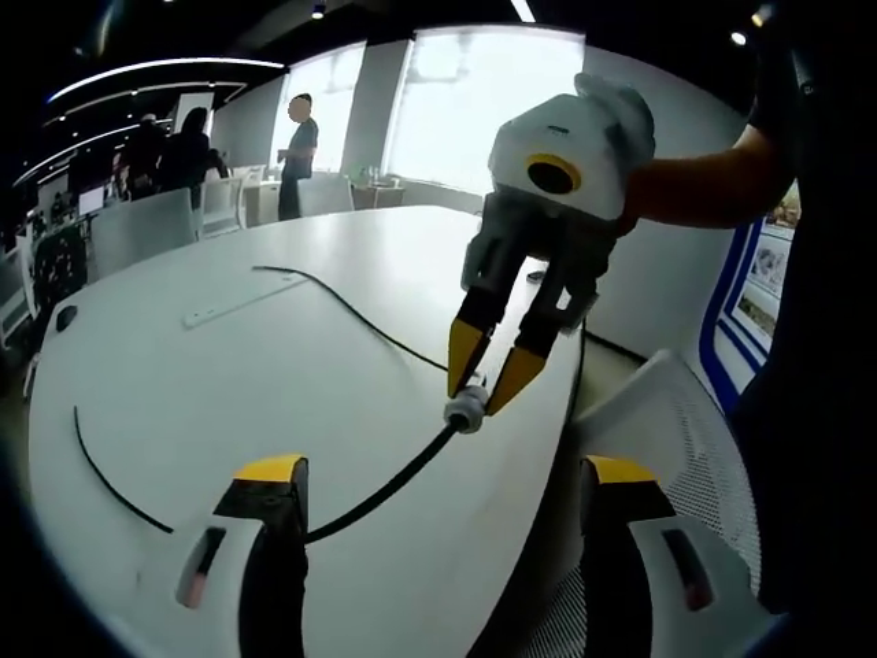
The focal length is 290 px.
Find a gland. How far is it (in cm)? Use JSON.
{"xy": [466, 409], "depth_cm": 15.7}
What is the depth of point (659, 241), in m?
1.67
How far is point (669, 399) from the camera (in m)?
0.25
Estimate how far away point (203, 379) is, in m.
0.29
